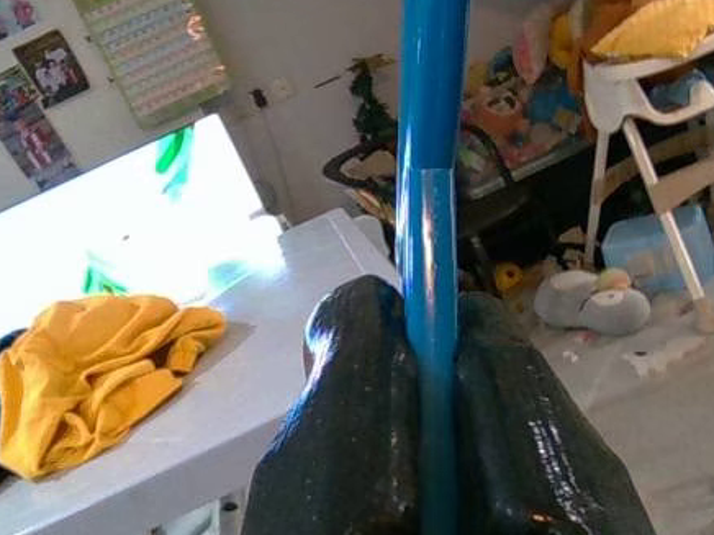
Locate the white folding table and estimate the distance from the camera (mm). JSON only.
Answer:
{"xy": [171, 442], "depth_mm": 509}

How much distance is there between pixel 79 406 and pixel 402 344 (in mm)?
568

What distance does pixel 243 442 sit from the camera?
1.574 feet

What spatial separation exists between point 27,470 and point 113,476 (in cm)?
9.8

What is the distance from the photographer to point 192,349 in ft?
2.16

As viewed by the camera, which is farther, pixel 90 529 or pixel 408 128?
pixel 90 529

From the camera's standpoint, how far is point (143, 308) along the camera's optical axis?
66.4 centimetres

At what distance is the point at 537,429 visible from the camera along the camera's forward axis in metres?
0.07

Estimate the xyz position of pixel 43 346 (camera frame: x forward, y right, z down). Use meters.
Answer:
(0.614, -0.292, 0.074)

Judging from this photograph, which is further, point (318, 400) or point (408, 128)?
point (408, 128)

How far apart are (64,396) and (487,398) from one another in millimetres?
588

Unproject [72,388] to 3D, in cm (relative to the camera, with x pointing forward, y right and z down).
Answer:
(59.0, -25.5, 10.9)

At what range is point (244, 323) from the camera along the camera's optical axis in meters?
0.71

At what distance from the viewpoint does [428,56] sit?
0.09m

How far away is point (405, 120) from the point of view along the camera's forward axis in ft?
0.32

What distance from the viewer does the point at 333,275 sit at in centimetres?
75.9

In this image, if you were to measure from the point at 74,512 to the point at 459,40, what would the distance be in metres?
0.50

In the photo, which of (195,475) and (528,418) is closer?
(528,418)
